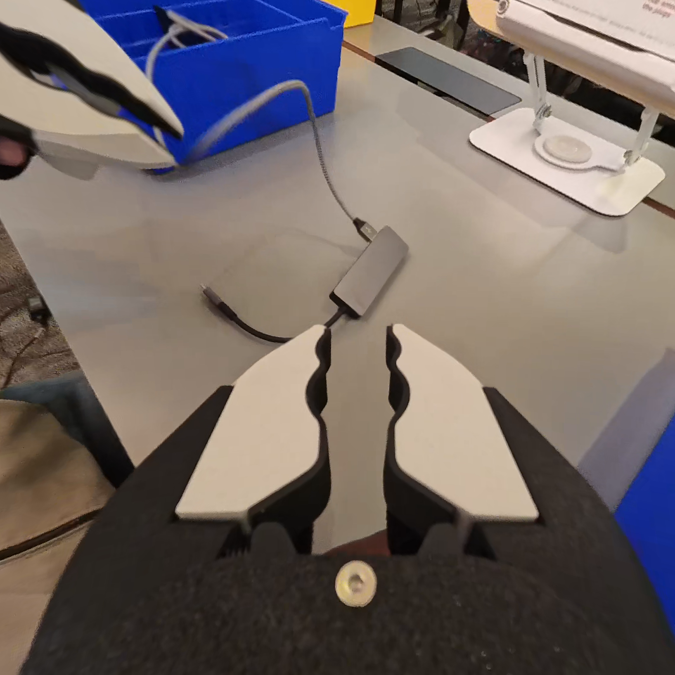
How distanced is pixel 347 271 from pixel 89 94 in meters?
0.186

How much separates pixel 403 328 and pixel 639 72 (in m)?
0.348

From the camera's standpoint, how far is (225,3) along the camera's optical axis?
1.635 feet

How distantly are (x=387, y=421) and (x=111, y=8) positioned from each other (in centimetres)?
58.0

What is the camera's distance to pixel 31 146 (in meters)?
0.168

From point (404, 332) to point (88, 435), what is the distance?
0.411m

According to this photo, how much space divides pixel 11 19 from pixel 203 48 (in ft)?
0.739

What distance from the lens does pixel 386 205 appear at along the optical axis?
0.376 meters

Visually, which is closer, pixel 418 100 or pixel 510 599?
pixel 510 599

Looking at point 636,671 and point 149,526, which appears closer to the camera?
point 636,671

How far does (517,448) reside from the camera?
0.235ft

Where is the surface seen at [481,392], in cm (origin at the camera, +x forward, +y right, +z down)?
(8.8, 4.1, 1.6)

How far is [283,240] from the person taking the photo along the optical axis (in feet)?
1.120

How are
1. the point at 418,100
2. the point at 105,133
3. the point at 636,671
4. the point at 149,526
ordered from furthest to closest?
the point at 418,100 > the point at 105,133 > the point at 149,526 > the point at 636,671

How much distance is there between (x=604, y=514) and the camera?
0.188ft

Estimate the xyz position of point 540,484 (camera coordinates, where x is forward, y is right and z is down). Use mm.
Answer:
(63, 42, 30)

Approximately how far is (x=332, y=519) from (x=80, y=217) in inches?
14.65

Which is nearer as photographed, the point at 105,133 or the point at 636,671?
the point at 636,671

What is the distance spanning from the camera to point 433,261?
32.6 centimetres

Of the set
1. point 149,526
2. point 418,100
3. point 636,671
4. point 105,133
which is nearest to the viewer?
point 636,671

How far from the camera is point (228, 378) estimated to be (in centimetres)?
25.4

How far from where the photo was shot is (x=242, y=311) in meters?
0.290

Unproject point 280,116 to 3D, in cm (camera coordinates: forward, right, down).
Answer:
(44.6, -6.8, -27.9)
